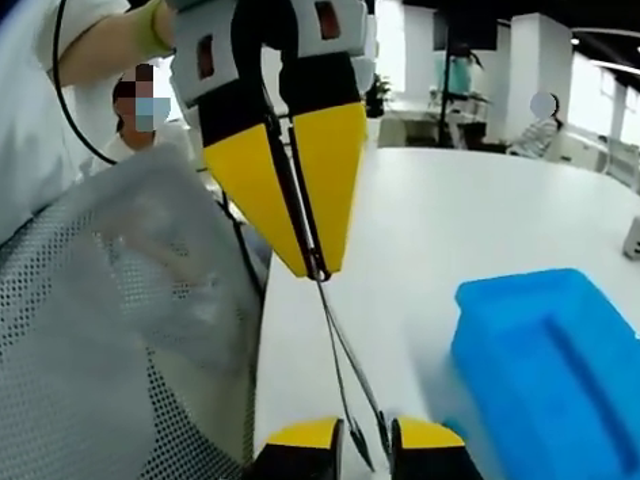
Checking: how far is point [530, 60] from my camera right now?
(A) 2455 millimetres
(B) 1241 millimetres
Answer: A
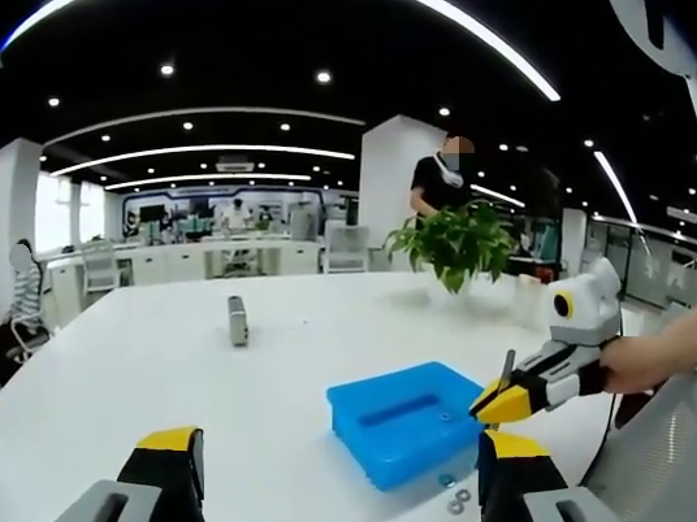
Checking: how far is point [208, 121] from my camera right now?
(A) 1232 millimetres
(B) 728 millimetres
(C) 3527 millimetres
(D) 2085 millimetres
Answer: C
